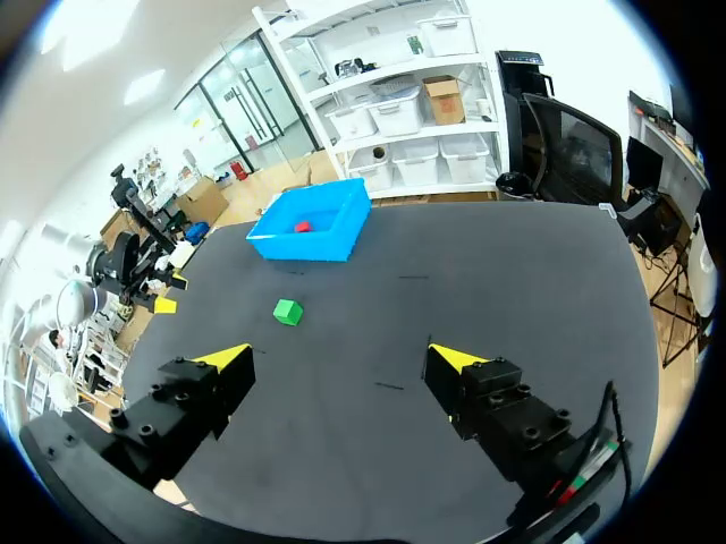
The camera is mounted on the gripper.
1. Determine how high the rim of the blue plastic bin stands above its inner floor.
6.9 cm
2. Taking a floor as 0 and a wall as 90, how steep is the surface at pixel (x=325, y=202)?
84 deg
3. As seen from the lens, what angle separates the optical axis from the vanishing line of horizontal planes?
46 deg
